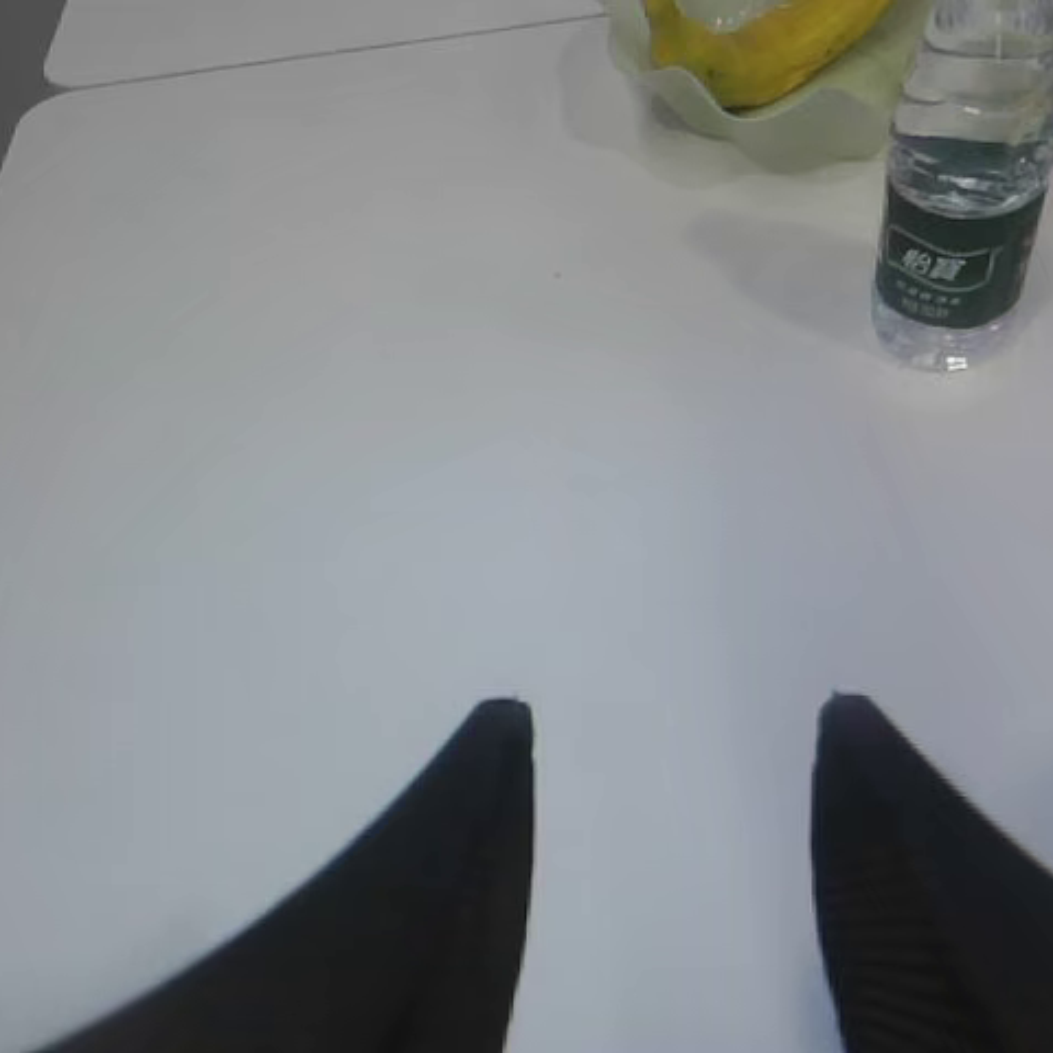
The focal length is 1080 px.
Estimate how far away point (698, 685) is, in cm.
37.1
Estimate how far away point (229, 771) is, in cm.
36.5
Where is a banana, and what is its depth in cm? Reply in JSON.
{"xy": [755, 64], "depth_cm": 55.3}
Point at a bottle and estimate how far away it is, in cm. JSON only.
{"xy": [981, 115], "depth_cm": 36.4}
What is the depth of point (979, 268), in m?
0.41
